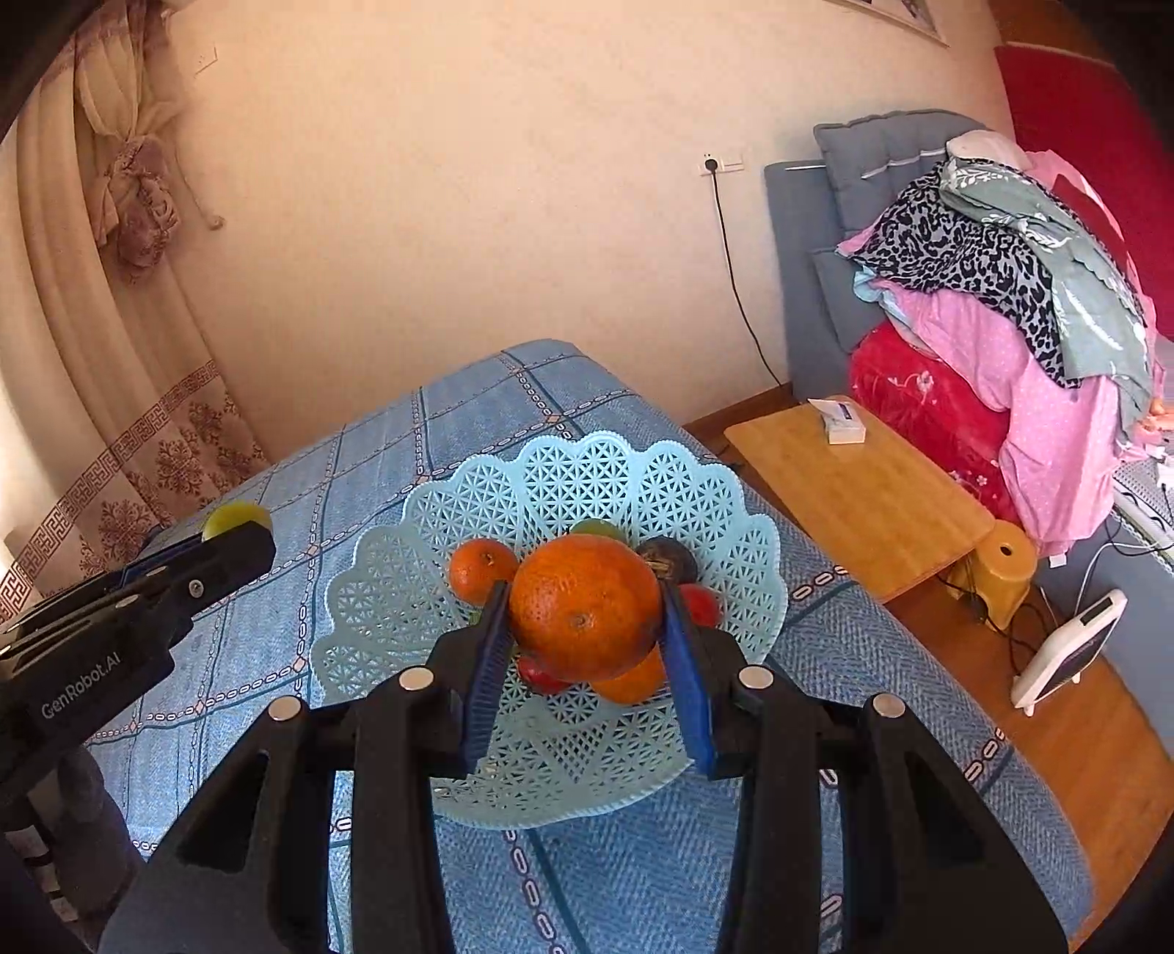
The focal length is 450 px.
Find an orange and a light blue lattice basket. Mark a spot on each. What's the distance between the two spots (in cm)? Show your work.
Orange: at (585, 601), depth ≈ 10.1 cm
Light blue lattice basket: at (577, 753), depth ≈ 16.2 cm
Offset in the image plane ≈ 8.5 cm
Depth offset = 16.2 - 10.1 = 6.1 cm
Straight-line distance = √(offset in the image plane² + depth offset²) = √(8.5² + 6.1²) = 10.5 cm
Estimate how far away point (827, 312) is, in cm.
118.8
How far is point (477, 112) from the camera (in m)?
0.834
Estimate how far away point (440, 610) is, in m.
0.239
